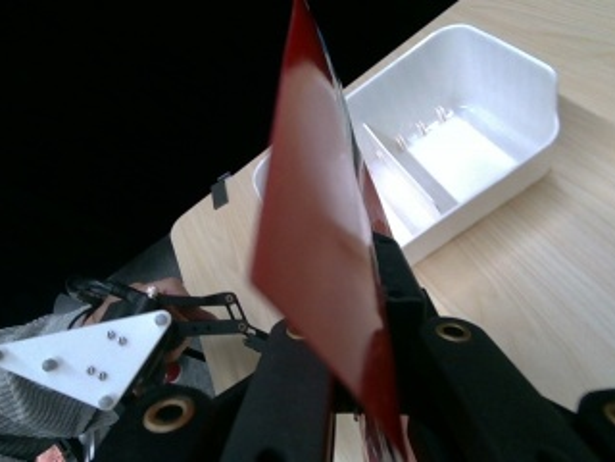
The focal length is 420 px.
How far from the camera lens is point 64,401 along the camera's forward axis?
0.416 meters

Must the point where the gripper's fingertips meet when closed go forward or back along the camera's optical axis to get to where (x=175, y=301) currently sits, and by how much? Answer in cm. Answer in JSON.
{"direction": "forward", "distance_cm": 18.5}

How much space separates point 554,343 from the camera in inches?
11.42

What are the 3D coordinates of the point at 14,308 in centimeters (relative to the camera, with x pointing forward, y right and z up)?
(135.2, -95.1, -25.3)

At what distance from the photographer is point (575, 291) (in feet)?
0.984

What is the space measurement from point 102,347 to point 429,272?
0.840 feet

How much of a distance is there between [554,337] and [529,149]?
16.7cm

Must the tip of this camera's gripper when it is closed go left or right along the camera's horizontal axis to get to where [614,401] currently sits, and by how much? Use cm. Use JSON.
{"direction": "right", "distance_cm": 3.2}

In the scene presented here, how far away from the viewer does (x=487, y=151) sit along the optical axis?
395mm

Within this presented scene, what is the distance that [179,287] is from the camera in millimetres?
347

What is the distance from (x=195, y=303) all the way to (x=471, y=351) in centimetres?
26.0

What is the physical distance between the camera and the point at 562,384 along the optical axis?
10.86 inches

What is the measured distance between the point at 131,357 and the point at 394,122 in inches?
12.63

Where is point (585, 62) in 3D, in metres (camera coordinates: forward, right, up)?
(0.394, 0.265, 0.161)

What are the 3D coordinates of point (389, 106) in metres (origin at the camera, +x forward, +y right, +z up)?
(0.410, 0.080, 0.122)

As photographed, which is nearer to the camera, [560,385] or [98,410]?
[560,385]

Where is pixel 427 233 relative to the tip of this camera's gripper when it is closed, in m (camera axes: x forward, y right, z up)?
(0.219, 0.086, 0.004)

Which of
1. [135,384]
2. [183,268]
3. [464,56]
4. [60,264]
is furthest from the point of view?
[60,264]

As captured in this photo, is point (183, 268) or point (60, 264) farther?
point (60, 264)

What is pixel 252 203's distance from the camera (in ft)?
1.697

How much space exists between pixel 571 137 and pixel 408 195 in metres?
0.149

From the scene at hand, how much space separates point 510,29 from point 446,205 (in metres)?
0.236

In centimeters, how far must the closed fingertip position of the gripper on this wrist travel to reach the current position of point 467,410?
6.2

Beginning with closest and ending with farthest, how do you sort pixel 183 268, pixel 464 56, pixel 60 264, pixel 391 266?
pixel 391 266, pixel 464 56, pixel 183 268, pixel 60 264

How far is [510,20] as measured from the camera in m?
0.469

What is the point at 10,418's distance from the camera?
39.9 centimetres

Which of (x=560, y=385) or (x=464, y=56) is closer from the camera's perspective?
(x=560, y=385)
